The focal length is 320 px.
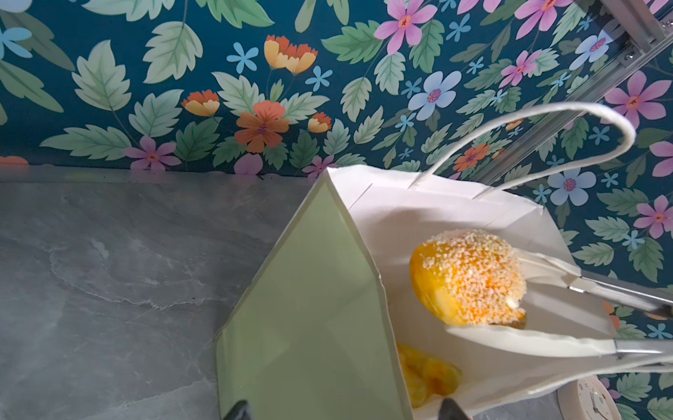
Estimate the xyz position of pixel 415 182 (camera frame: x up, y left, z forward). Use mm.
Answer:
(15, -48, 194)

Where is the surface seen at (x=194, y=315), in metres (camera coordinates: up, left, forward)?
(-0.106, 0.151, 0.340)

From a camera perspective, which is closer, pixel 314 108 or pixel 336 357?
pixel 336 357

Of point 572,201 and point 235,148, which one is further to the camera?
point 572,201

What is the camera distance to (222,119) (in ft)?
1.331

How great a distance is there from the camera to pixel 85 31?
288mm

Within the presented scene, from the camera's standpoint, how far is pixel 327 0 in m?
0.338

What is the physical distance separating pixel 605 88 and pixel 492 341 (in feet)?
2.240

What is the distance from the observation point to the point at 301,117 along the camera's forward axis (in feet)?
1.475

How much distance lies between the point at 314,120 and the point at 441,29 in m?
0.195

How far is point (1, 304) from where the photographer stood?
275mm

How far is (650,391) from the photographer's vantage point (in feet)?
1.841

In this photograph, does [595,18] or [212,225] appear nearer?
[212,225]

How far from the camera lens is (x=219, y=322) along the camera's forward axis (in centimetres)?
34.8

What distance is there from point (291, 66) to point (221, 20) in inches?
3.46

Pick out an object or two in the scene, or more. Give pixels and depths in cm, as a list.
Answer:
- paper bag (429, 213): 22.9 cm

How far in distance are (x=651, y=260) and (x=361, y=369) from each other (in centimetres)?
72.0

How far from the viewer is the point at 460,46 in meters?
0.450
